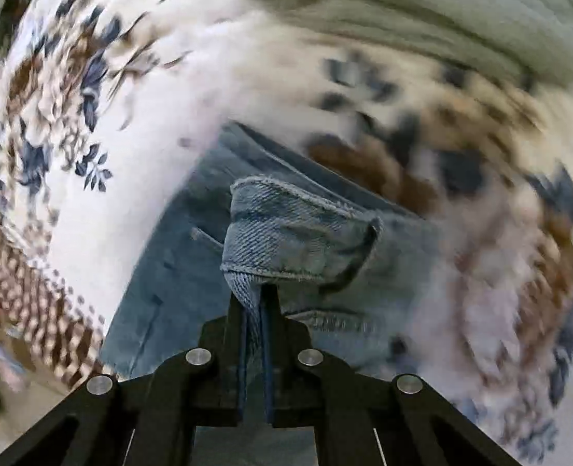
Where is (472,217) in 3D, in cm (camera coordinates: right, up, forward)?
(16.8, 1.1, 25.2)

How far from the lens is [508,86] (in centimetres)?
22.7

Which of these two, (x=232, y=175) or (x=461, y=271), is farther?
(x=232, y=175)

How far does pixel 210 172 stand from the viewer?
30.6 centimetres

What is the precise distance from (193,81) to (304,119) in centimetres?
13.6

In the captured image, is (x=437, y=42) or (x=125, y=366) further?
(x=125, y=366)

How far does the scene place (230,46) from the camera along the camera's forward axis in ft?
0.98

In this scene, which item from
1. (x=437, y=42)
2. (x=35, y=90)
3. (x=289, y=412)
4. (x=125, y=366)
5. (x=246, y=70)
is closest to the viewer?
(x=289, y=412)

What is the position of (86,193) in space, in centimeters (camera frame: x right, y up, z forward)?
(-26.7, 5.0, 36.5)

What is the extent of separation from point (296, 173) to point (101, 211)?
10.13 inches

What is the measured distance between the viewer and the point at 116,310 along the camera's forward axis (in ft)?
1.13

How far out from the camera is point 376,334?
0.27 meters

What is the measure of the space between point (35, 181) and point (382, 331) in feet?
1.80

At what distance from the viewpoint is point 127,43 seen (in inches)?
13.26

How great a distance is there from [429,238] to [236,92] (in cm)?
23.3

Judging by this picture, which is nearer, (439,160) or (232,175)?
(439,160)

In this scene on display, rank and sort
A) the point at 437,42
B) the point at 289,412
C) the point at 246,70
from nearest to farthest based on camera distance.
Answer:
the point at 289,412 → the point at 437,42 → the point at 246,70

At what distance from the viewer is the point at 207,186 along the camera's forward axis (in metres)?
0.31

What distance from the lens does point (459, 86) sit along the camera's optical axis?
0.796 feet

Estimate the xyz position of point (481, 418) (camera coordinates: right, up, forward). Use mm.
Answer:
(210, -195, 246)

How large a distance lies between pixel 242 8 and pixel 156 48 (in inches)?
4.72

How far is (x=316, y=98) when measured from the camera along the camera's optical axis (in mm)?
278

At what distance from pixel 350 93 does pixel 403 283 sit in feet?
0.58
